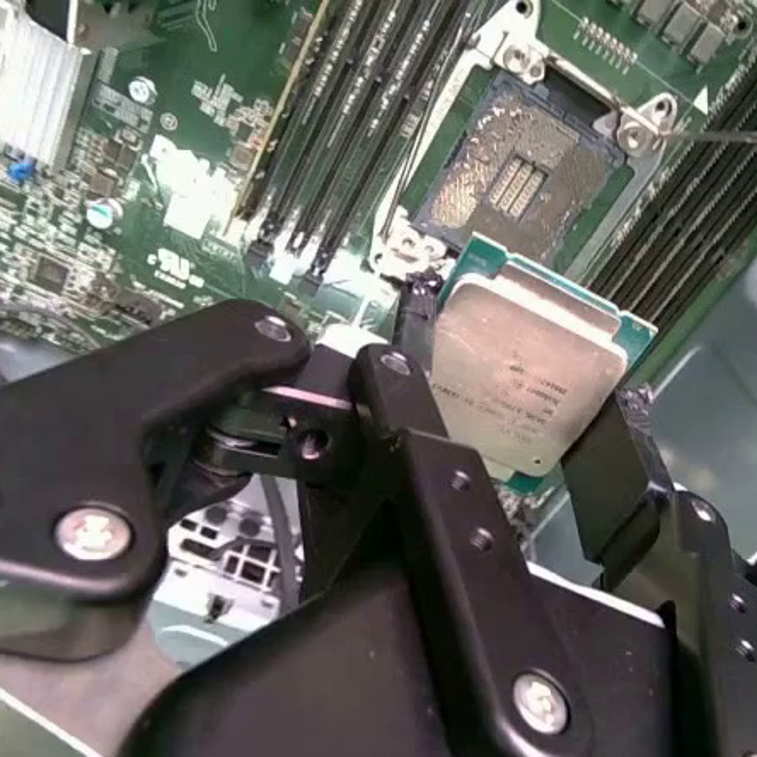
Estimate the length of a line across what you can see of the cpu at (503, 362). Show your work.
Real size: about 4.2 cm
Opposite edges: (434, 325), (598, 413)
Apparent size = sqrt((598 - 434)^2 + (413 - 325)^2) = 186 px
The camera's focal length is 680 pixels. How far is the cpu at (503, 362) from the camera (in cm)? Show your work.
Depth = focal length * real size / apparent size = 680 * 4.2 / 186 = 15.4 cm
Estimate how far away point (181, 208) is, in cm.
23.6
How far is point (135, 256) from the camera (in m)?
0.244
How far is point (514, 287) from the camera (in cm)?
14.3
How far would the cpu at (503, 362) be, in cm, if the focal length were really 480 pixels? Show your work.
Depth = focal length * real size / apparent size = 480 * 4.2 / 186 = 10.8 cm
